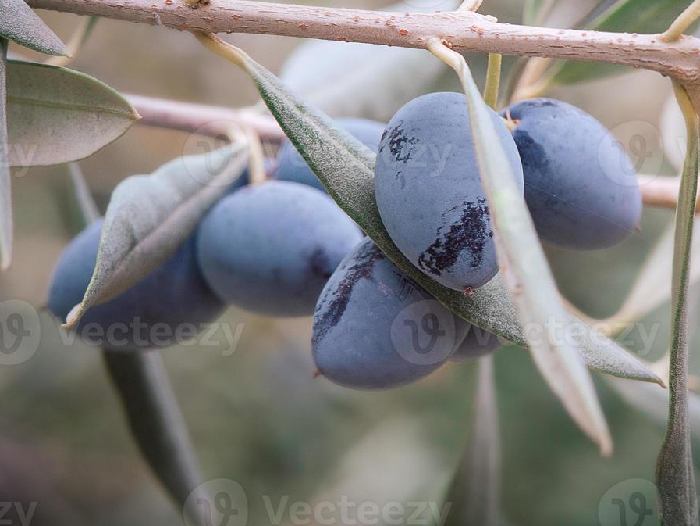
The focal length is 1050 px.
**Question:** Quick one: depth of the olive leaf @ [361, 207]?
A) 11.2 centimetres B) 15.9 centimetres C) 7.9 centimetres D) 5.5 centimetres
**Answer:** A

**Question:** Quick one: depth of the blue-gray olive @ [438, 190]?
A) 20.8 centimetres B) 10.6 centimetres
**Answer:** B

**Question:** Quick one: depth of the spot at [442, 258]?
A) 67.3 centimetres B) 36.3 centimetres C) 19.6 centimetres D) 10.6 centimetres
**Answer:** D

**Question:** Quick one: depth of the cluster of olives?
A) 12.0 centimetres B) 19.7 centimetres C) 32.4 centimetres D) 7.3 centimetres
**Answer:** A

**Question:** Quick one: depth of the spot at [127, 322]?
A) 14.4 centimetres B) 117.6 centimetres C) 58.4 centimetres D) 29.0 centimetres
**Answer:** A

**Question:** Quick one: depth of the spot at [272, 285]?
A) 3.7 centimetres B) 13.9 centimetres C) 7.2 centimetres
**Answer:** B

